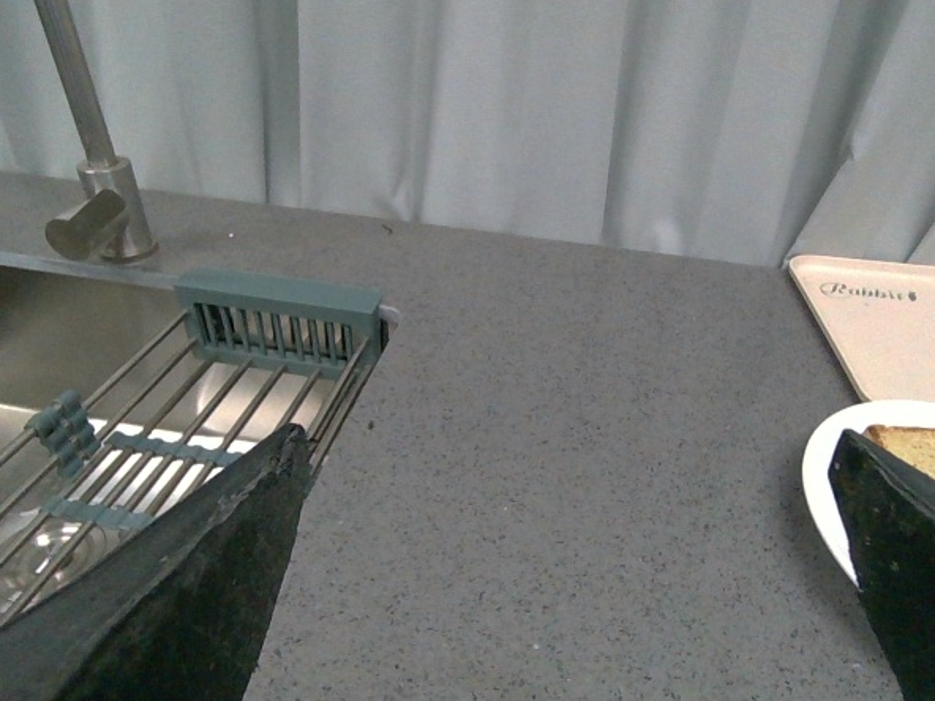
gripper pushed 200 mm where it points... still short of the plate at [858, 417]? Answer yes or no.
yes
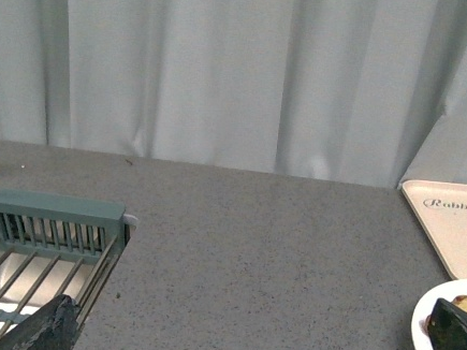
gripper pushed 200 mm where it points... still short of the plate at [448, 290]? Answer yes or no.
yes
